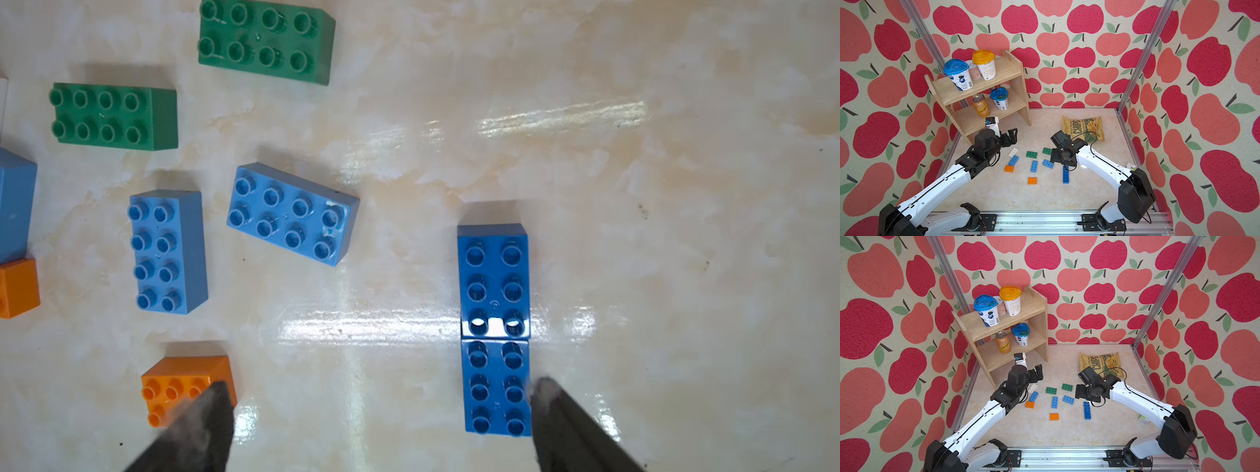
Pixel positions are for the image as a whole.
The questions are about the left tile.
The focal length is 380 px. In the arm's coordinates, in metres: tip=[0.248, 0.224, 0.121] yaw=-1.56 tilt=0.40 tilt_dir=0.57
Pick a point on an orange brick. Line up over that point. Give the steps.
Orange brick: pixel (179, 380)
Where the gripper would land: (423, 262)
Gap right in the picture ≈ -0.142 m
Gap up in the picture ≈ -0.073 m
Picture right, in the arm's axes = (cos(yaw), sin(yaw)) = (cos(-1.56), sin(-1.56)) = (0.011, -1.000)
Picture up, in the arm's axes = (-sin(yaw), cos(yaw)) = (1.000, 0.011)
Move = gap right · picture right + gap up · picture up = -0.142 · (0.011, -1.000) + (-0.073) · (1.000, 0.011) = (-0.075, 0.141) m
Target = tip + move = (0.248, 0.224) + (-0.075, 0.141) = (0.173, 0.365) m
Length of the move = √((-0.075)² + 0.141²) = 0.160 m
Lined up before moving (within 0.02 m)? 0.160 ≥ 0.02, so no
